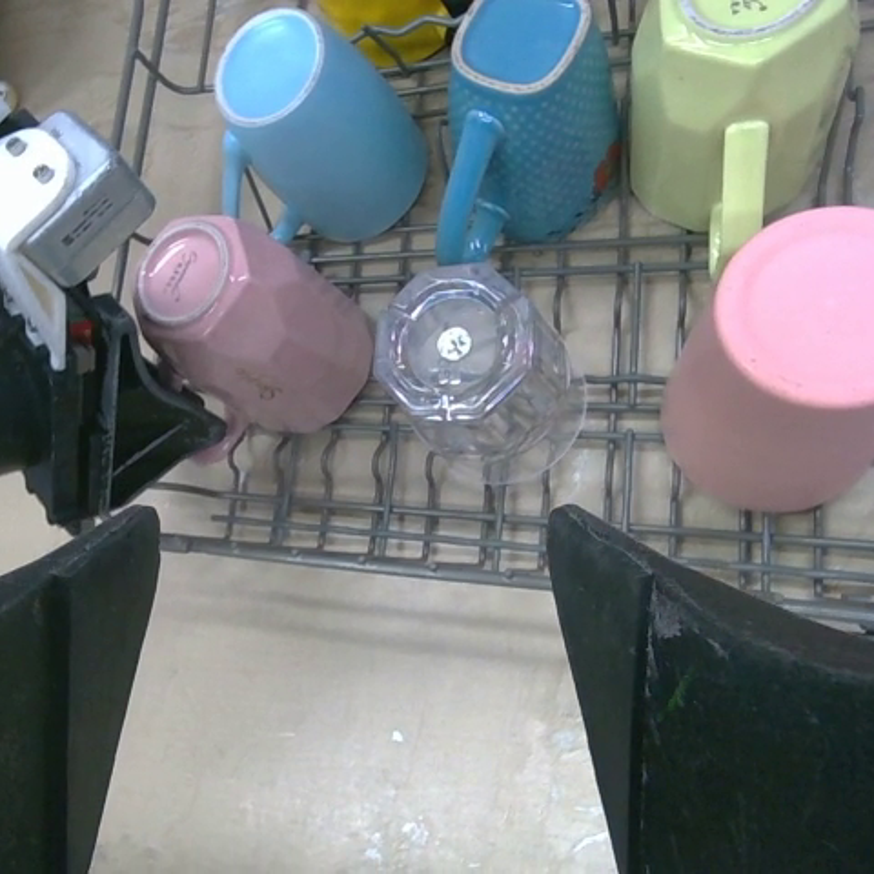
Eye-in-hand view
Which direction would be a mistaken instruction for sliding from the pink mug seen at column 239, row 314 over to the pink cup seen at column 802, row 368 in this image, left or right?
left
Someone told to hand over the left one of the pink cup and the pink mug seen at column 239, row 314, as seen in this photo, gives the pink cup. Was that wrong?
yes
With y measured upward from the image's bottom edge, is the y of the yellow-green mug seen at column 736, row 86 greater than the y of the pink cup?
yes
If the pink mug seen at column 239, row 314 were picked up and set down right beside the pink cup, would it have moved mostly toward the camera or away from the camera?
toward the camera
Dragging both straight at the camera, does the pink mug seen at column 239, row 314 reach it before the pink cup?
no
